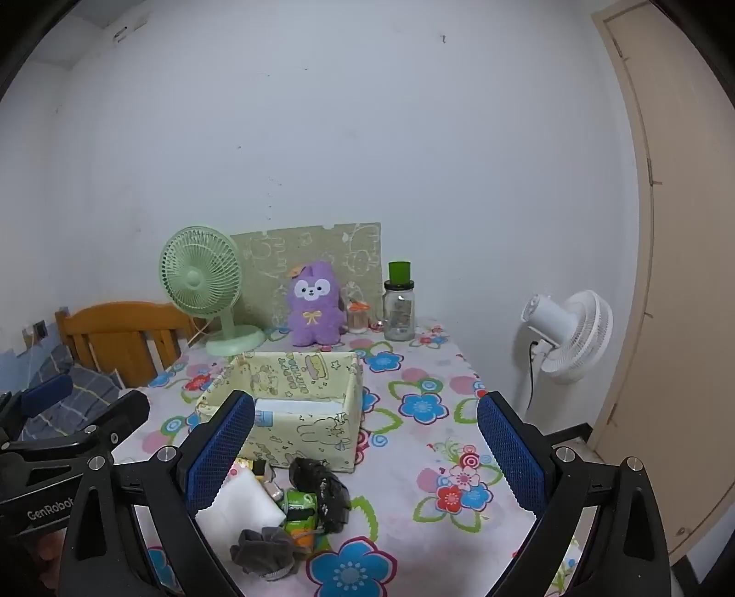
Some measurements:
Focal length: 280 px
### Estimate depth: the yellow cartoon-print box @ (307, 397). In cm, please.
43.6 centimeters.

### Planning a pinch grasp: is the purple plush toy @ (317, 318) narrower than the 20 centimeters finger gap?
Yes.

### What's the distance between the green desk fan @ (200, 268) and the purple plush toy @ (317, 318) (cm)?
29.6 centimeters.

